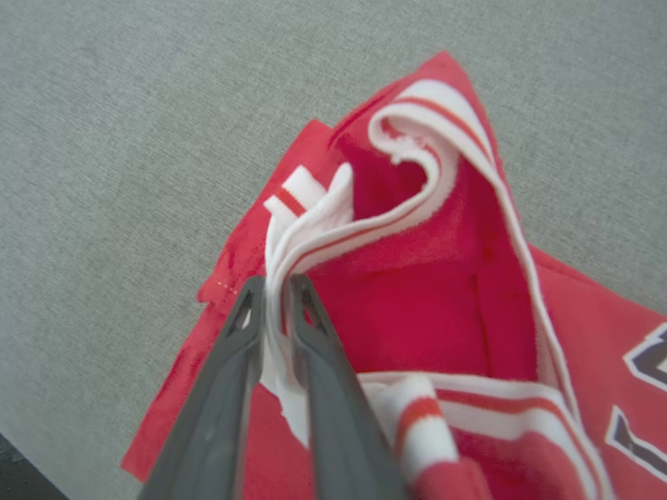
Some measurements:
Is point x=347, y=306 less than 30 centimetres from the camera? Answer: Yep.
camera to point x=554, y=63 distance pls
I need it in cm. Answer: 18.5 centimetres.
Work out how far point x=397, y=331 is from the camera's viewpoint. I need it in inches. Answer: 5.5 inches.
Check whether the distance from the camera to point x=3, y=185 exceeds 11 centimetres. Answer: Yep.
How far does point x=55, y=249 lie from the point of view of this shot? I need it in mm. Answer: 161 millimetres.
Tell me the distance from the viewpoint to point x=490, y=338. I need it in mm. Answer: 139 millimetres.
